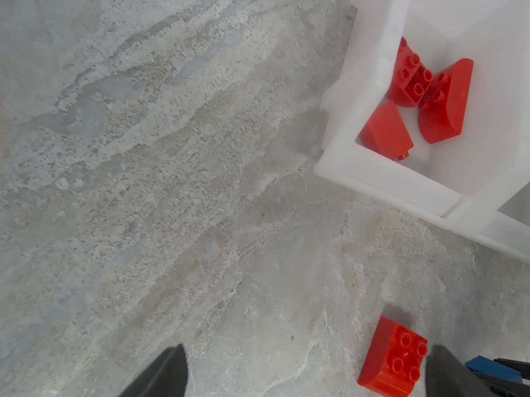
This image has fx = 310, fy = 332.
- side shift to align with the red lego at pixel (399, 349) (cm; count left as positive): -6.8
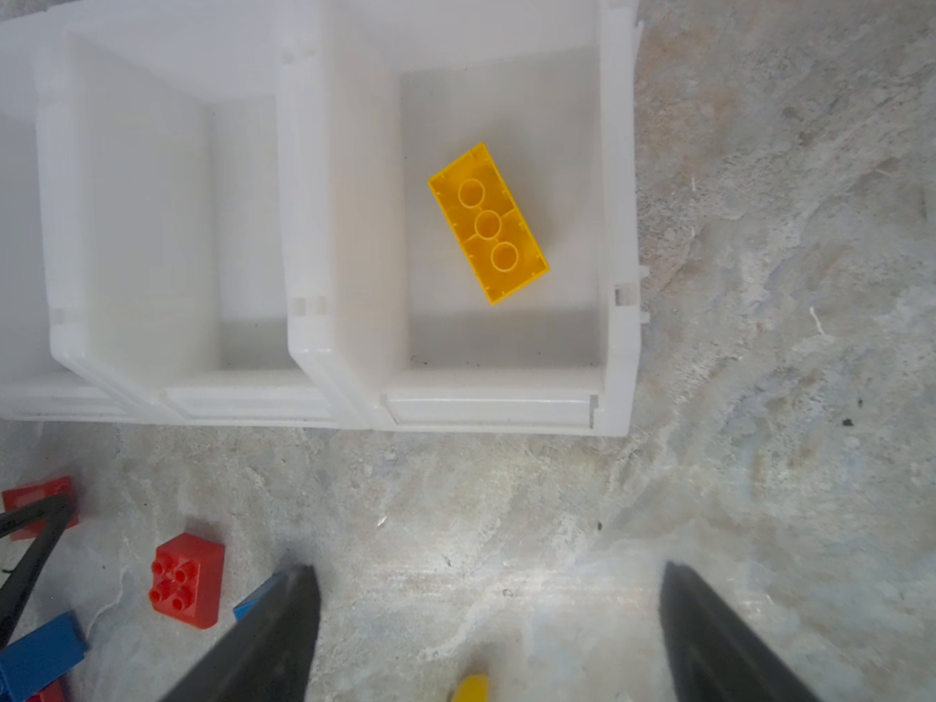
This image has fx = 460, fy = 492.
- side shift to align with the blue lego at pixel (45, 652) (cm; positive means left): 28.1
